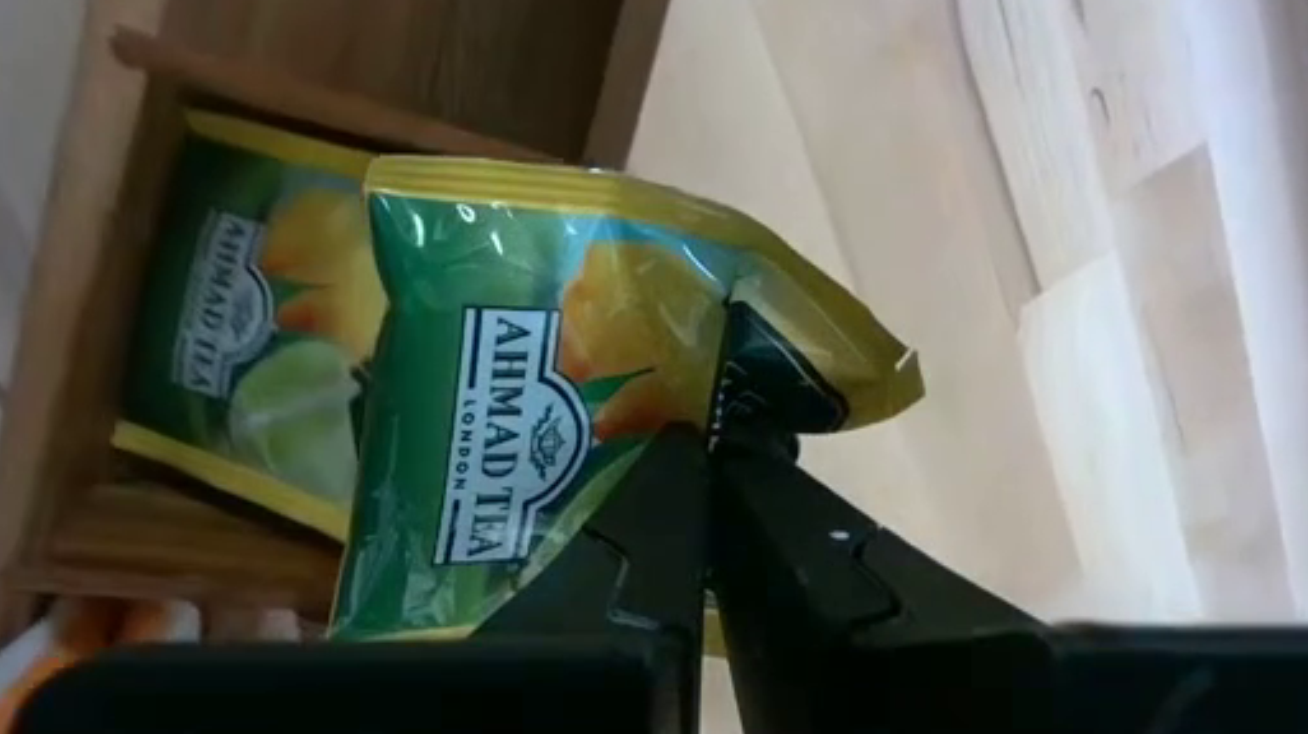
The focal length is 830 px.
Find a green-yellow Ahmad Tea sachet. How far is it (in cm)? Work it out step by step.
Position in the image: (263, 296)
Edges: (227, 491), (298, 139)
Span in pixels = √((298 - 227)² + (491 - 139)²) = 359 px
Real span ≈ 6.3 cm
Distance from the camera = focal length · real span / span in pixels = 830 · 6.3 / 359 = 14.6 cm
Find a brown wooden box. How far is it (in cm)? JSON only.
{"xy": [404, 11], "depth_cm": 15.9}
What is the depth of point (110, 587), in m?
0.125
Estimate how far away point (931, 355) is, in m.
0.229
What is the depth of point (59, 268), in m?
0.113
